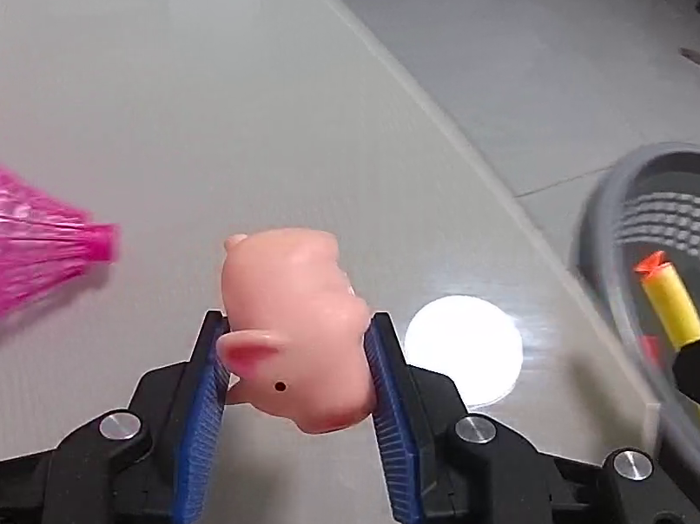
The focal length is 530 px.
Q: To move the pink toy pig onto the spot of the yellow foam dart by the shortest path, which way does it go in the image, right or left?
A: right
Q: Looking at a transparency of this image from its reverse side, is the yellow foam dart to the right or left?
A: left
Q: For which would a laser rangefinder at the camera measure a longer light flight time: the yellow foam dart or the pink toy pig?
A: the yellow foam dart
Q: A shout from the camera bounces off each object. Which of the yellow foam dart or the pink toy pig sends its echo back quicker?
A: the pink toy pig
